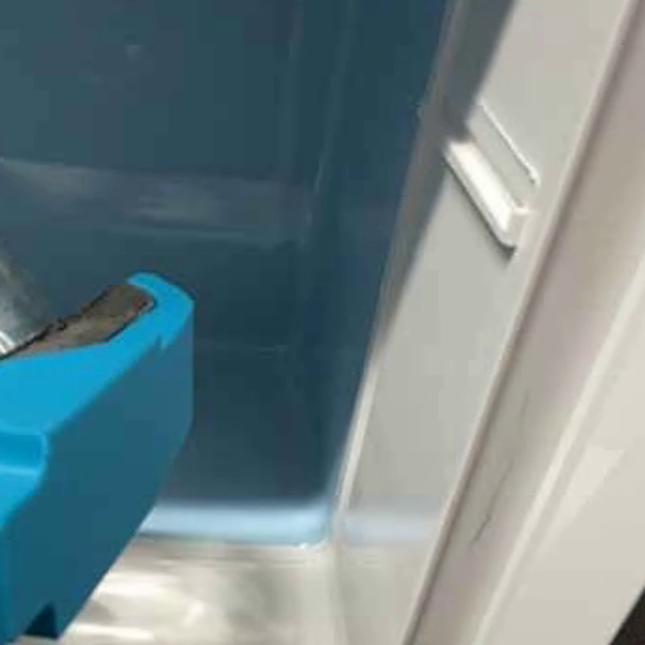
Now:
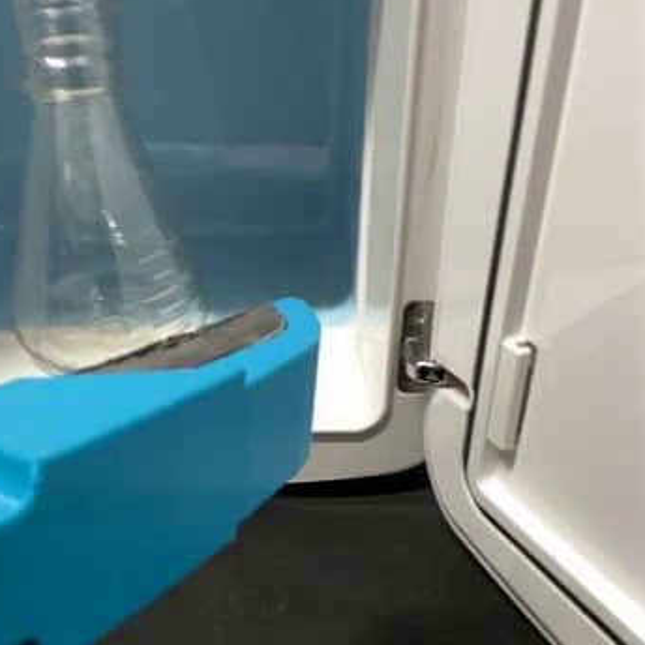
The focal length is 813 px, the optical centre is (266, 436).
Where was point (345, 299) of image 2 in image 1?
[315, 495]
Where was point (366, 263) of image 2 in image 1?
[350, 492]
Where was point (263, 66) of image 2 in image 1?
[231, 166]
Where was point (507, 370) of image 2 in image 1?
out of view
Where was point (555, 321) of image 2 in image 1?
out of view
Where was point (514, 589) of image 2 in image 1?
out of view
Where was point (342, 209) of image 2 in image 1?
[312, 340]
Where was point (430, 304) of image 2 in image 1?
out of view
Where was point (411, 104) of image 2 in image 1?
[466, 466]
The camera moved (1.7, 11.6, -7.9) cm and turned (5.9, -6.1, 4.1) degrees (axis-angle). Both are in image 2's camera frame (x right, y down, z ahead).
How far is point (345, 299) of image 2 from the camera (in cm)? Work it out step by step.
In image 1: (315, 495)
Lens distortion: small
With the camera's turn undone = (315, 495) rotated by (-5.9, 6.1, -4.1) degrees = (411, 574)
Shift in y = 574 - 299 = 275 px
Pixels from centre = 574 - 436 = 138 px
Depth = (focal length * move down - pixels from centre * move ahead) / shift = (813 * 11.6 - 138 * (-7.9)) / 275 = (9430.8 - (-1090.2)) / 275 = 10521 / 275 = 38.3 cm
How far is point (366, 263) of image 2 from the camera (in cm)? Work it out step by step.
In image 1: (350, 492)
Lens distortion: small
With the camera's turn undone = (350, 492) rotated by (-5.9, 6.1, -4.1) degrees = (447, 569)
Shift in y = 569 - 263 = 306 px
Pixels from centre = 569 - 436 = 133 px
Depth = (focal length * move down - pixels from centre * move ahead) / shift = (813 * 11.6 - 133 * (-7.9)) / 306 = (9430.8 - (-1050.7)) / 306 = 10481.5 / 306 = 34.3 cm
